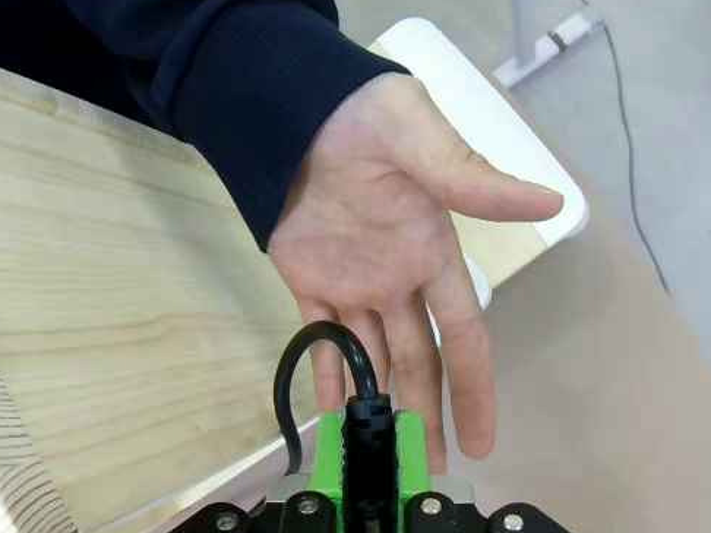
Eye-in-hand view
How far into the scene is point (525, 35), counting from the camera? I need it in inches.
Looks like 43 in.
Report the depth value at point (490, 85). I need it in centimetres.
Maybe 35 cm.
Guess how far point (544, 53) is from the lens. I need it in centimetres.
I'd estimate 126 cm.
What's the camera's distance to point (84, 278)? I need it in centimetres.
Point (84, 278) sits about 17 cm away.
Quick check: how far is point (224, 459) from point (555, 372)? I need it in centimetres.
They're about 28 cm apart.
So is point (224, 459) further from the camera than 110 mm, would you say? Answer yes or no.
yes
